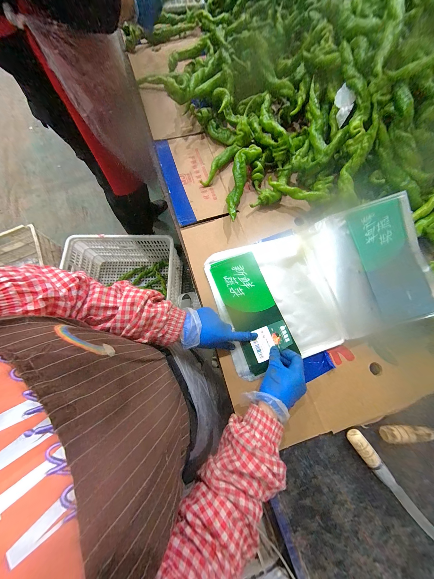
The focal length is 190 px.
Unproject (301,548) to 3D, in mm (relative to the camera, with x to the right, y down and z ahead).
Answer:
(128, 393, 293)

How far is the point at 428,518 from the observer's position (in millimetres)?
298

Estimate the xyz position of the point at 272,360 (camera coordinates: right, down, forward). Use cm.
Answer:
(9.8, 12.4, 33.6)

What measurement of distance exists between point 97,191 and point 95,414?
6.264 ft

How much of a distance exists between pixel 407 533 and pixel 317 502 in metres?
0.132

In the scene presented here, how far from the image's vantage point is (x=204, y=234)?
18.54 inches

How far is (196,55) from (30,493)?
899mm

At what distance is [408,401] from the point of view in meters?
0.342

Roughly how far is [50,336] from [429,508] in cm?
58.0

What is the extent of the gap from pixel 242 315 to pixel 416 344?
0.321m

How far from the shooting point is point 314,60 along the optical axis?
41.5cm

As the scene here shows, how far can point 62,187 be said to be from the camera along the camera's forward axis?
1.654 meters

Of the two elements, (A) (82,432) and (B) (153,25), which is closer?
(A) (82,432)

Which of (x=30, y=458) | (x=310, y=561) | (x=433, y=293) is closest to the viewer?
(x=30, y=458)

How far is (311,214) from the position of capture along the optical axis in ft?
1.485

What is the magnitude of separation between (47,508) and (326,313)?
1.373 feet

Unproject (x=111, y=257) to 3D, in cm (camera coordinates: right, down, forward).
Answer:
(-73.9, -22.3, 134.6)

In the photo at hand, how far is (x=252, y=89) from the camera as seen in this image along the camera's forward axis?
18.81 inches

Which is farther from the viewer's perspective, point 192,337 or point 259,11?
point 259,11

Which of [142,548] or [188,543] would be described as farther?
[188,543]

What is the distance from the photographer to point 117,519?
125 mm

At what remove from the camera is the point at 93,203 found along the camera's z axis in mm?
1591

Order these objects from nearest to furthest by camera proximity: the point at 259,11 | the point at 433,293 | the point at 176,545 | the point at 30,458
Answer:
the point at 30,458
the point at 176,545
the point at 433,293
the point at 259,11
